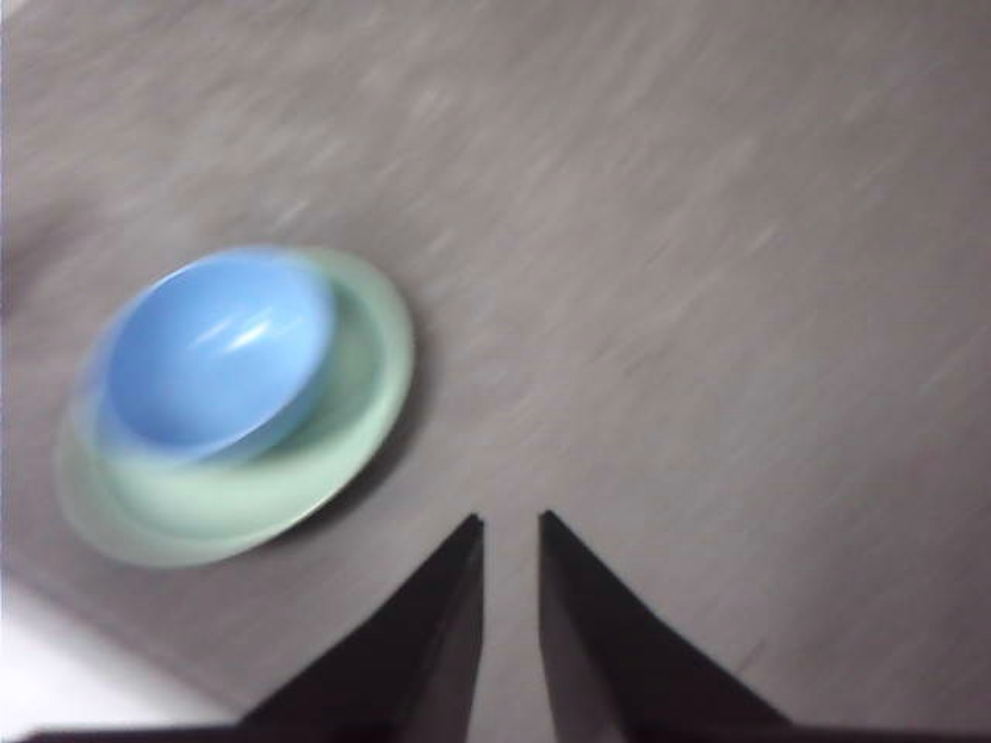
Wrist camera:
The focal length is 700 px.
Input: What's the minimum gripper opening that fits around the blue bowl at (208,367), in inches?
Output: 5.3 in
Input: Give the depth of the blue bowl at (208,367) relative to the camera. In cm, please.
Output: 44.0 cm
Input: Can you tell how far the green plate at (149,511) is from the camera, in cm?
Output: 41.0 cm
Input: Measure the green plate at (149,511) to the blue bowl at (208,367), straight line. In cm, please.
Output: 9.2 cm
